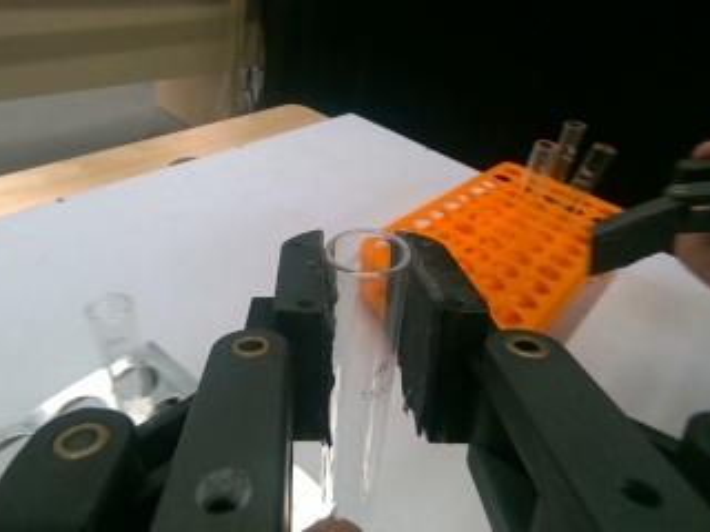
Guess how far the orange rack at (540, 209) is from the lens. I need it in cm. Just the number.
41.5
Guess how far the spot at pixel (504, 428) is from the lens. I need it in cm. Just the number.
7.4
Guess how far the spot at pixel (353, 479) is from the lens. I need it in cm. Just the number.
9.7
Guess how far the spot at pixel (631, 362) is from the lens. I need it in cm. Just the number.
35.9
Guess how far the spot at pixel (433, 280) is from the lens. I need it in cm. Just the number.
8.8
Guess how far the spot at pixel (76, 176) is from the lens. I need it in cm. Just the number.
45.1
